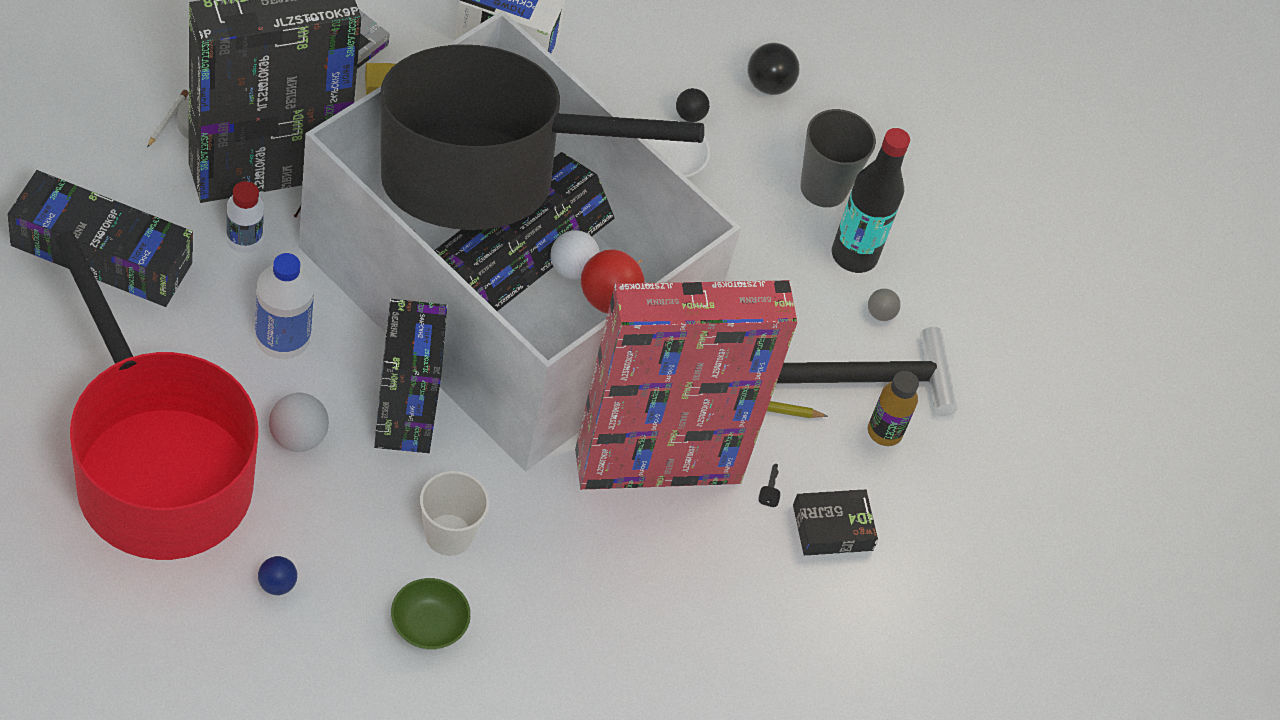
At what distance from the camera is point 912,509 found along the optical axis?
9.876 feet

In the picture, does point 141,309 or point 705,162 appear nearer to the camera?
point 141,309

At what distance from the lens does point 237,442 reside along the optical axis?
2921 mm

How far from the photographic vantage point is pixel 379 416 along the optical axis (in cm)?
289.3

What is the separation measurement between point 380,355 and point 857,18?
2.750ft

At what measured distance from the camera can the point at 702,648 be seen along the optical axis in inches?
113.01

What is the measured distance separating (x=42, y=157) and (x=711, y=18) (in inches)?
34.57

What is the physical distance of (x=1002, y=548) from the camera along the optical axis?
9.839 ft

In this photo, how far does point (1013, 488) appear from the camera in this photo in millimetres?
3047

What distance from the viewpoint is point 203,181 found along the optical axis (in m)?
3.066

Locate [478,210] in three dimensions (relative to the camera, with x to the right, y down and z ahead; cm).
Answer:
(-17.9, -16.5, 287.0)

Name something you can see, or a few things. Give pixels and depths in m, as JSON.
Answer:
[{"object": "cup", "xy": [452, 511], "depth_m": 2.908}]

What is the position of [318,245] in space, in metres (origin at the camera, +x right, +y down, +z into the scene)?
(-0.377, -0.134, 3.042)

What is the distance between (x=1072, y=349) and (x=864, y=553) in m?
0.412

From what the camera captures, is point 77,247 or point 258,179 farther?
point 258,179

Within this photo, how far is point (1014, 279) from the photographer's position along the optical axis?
3217 mm

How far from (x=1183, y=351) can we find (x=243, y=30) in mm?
1208

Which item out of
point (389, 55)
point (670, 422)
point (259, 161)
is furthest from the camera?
point (389, 55)
